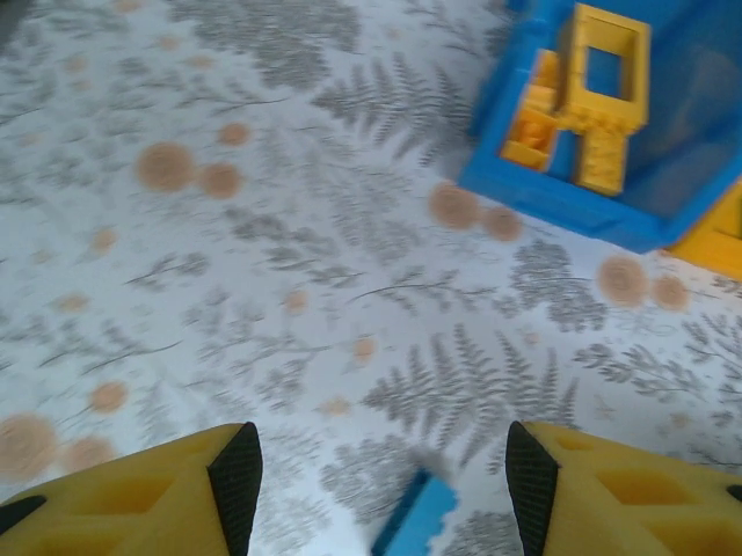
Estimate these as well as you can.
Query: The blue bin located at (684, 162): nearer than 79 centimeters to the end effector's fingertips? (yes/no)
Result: yes
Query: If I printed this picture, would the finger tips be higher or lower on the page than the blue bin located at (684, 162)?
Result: lower
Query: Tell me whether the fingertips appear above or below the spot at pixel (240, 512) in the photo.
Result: above
